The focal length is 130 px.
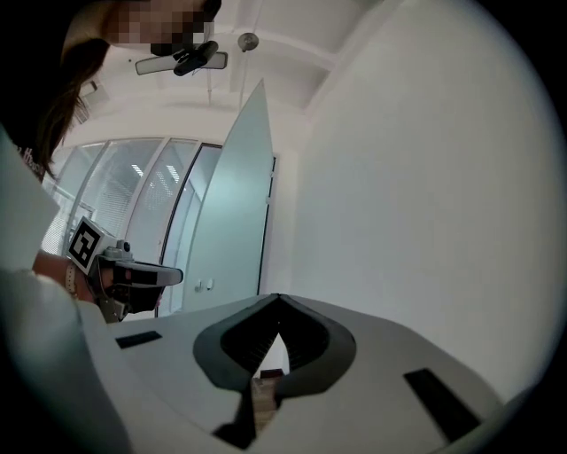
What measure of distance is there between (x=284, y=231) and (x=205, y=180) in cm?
100.8

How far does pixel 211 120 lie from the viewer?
1.369 meters

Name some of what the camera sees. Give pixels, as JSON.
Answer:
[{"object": "flat pane", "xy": [239, 195]}]

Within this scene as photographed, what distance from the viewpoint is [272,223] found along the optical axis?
1272 millimetres

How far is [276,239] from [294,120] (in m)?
1.959

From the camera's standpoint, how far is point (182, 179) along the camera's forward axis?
1.110m

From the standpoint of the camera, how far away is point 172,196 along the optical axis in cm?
104.7

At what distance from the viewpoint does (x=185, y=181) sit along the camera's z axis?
1.153 meters

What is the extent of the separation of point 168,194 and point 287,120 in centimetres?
194.3

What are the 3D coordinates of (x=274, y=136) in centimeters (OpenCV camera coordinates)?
(-10.1, -120.2, 158.0)

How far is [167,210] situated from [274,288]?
1210 mm

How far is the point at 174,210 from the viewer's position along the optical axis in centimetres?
106.4

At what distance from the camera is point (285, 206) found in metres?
1.359

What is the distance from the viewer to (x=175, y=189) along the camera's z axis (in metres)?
1.071

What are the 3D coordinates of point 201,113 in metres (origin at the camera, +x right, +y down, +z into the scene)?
(-1.109, -1.572, 1.351)
